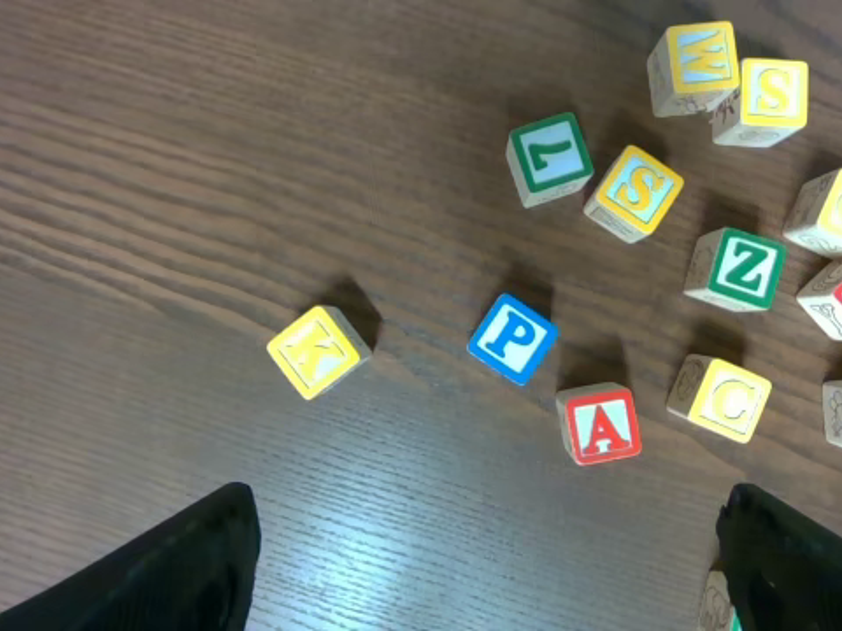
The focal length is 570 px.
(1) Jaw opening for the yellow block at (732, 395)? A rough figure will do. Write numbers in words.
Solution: Three centimetres
